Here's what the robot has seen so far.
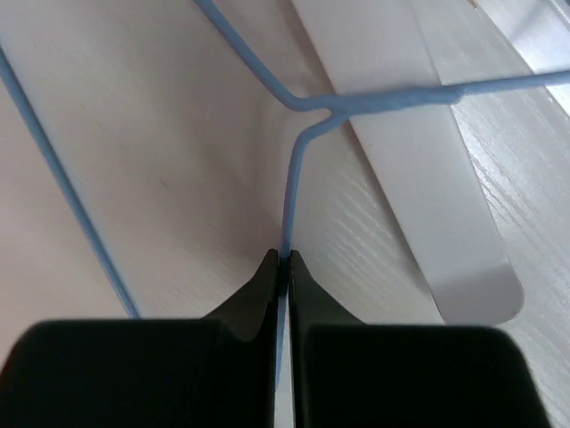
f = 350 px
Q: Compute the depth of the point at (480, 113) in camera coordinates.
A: 4.9 inches.
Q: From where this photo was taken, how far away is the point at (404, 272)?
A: 5.9 inches.
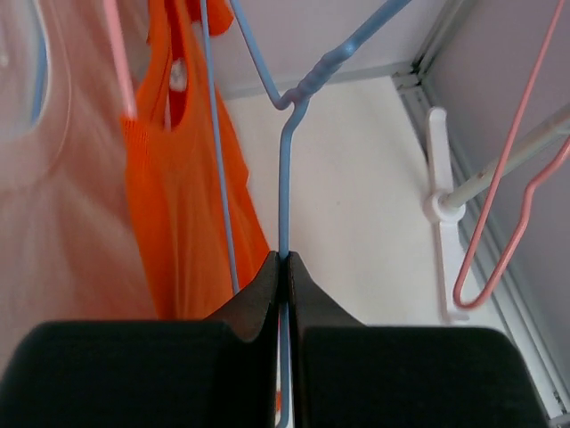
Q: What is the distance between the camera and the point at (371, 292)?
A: 20.5 inches.
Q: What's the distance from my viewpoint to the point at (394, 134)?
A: 24.4 inches.
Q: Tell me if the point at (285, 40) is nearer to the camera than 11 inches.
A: No.
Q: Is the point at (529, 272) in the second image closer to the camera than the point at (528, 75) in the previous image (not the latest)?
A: No.
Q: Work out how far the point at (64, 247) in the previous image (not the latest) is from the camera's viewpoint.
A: 6.5 inches.
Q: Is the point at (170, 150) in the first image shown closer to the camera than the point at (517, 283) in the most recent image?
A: Yes.
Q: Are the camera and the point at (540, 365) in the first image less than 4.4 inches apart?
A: No.
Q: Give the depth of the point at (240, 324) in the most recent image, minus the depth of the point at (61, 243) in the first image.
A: -3.4 inches.
